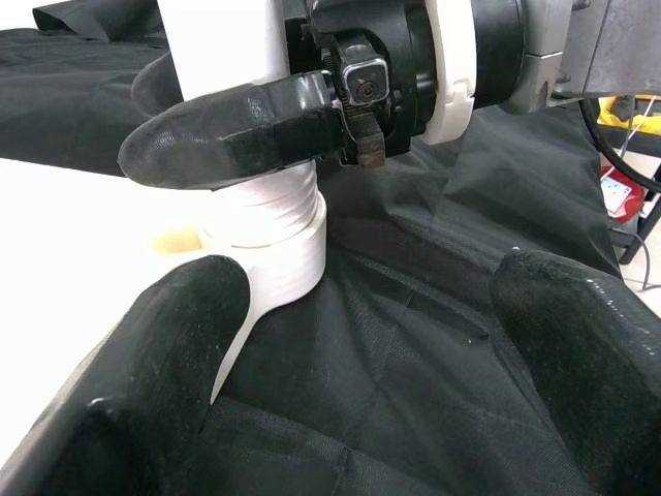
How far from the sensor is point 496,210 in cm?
24.2

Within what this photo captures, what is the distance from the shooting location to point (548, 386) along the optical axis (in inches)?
3.02

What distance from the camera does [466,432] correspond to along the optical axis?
15.4 centimetres

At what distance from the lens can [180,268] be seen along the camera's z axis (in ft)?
0.287

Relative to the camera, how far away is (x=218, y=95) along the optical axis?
4.32 inches

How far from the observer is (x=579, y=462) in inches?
2.67

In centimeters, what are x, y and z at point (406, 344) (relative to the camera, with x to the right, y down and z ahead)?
(3.2, 4.2, 18.4)

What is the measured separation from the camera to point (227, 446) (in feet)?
0.486

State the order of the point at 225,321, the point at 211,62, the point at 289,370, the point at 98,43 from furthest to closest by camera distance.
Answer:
the point at 98,43
the point at 289,370
the point at 211,62
the point at 225,321

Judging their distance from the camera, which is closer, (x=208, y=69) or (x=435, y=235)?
(x=208, y=69)

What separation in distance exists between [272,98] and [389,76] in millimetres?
33

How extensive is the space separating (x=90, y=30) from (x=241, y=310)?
504 millimetres

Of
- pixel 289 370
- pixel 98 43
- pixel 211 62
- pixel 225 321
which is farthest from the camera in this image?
pixel 98 43

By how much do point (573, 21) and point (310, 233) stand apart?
0.117m

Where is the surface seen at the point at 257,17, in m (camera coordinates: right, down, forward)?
(-0.022, -0.066, 0.118)

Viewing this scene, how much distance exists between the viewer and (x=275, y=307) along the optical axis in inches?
7.57

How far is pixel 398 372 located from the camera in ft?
0.567

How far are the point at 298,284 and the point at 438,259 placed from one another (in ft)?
0.247

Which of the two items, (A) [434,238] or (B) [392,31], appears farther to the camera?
(A) [434,238]

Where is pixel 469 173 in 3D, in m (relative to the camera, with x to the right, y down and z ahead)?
(0.085, -0.047, 0.262)

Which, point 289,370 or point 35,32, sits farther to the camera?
point 35,32

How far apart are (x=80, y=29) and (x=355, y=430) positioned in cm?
51.5

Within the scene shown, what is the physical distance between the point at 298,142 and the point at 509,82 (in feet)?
0.218
